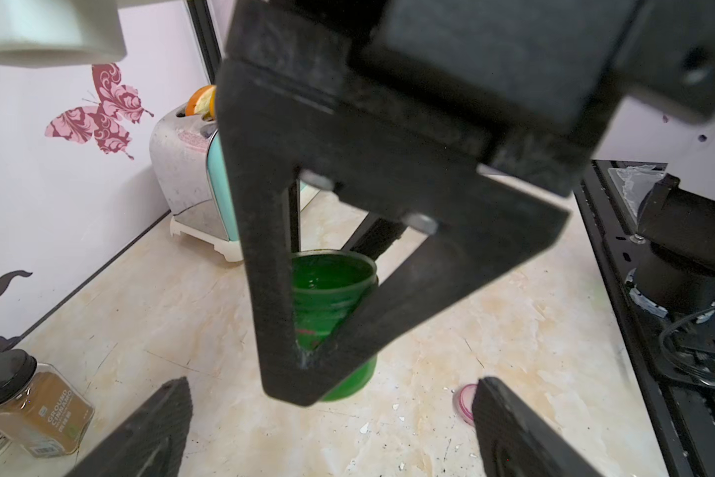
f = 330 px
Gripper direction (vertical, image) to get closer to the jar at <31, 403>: down.
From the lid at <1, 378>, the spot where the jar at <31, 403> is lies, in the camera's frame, 1.8 centimeters right, 2.4 centimeters down and 0.8 centimeters forward.
